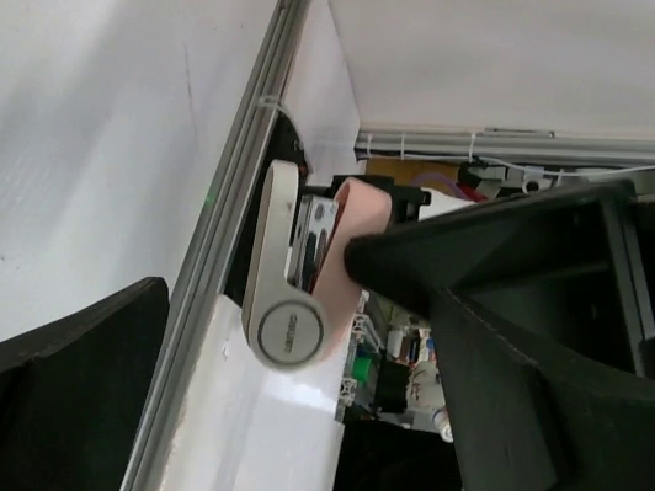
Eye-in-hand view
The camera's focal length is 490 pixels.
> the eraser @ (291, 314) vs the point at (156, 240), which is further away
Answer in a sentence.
Of the eraser @ (291, 314) and the point at (156, 240), the one farther from the camera is the point at (156, 240).
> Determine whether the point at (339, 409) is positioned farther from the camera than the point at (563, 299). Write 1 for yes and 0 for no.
1
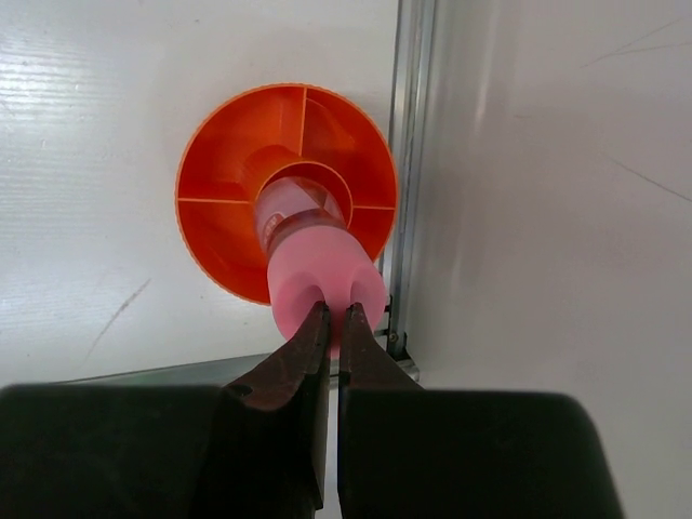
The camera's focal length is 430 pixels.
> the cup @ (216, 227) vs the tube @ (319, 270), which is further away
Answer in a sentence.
Of the cup @ (216, 227) and the tube @ (319, 270), the one farther from the camera is the cup.
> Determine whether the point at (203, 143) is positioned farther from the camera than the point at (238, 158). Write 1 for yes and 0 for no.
0
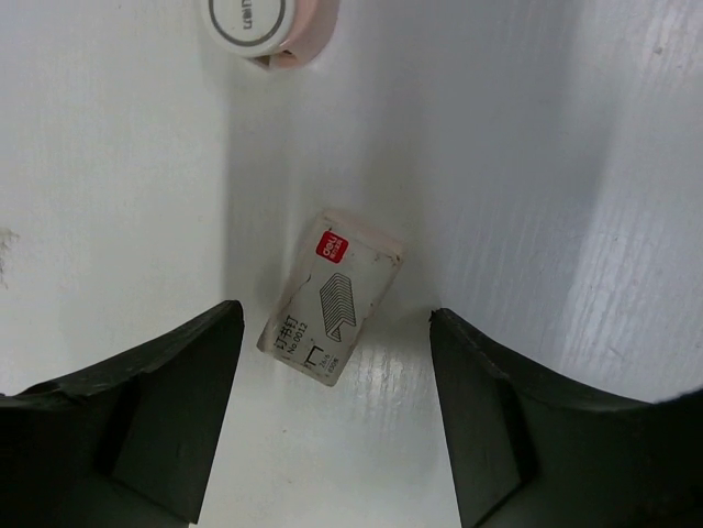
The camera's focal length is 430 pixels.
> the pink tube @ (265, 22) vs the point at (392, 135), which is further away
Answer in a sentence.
Of the pink tube @ (265, 22) and the point at (392, 135), the one farther from the camera is the point at (392, 135).
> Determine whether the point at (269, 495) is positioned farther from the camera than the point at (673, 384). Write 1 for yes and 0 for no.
1
